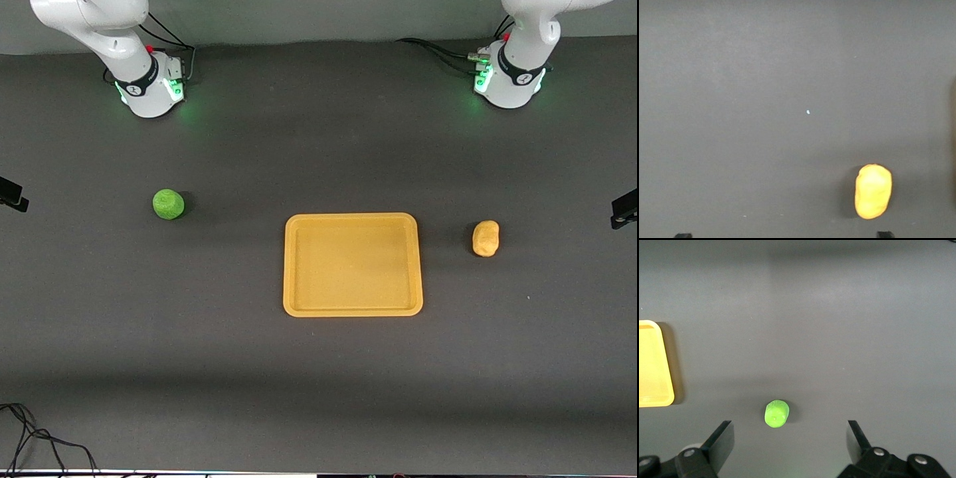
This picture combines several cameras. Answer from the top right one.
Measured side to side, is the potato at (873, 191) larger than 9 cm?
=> no
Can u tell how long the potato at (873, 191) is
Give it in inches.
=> The longest side of the potato at (873, 191) is approximately 3.6 in.
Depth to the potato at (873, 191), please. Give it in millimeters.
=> The potato at (873, 191) lies at roughly 510 mm from the camera.
